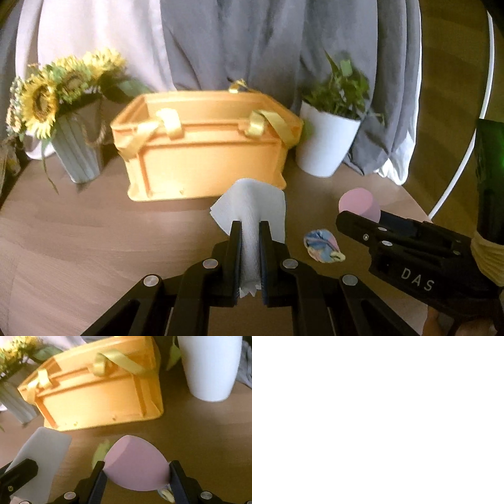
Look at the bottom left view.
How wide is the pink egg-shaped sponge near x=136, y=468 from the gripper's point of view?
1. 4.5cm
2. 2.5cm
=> 1.
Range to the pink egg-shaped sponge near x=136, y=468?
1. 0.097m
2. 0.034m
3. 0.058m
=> 1.
